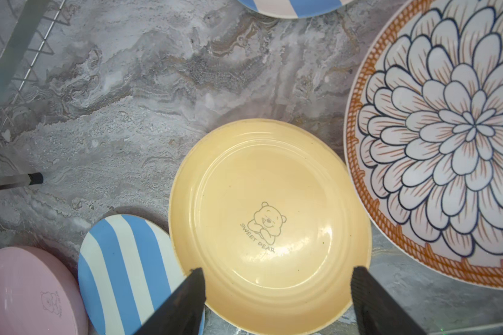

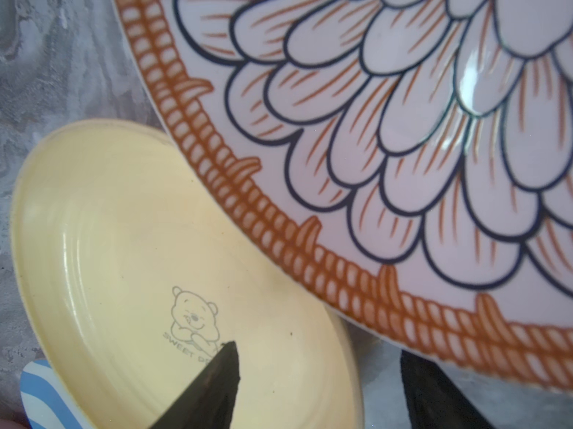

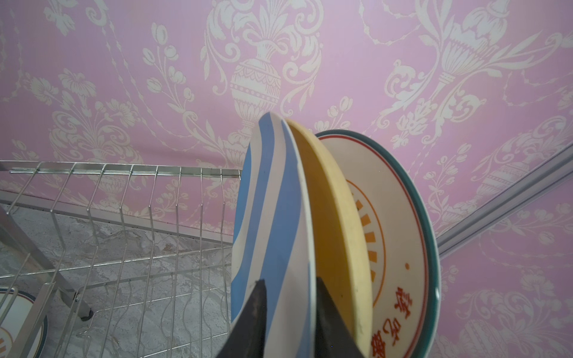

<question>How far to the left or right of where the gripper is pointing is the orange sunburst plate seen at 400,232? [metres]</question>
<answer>0.072 m right</answer>
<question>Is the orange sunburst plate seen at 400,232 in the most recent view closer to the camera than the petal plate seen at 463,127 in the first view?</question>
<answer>yes</answer>
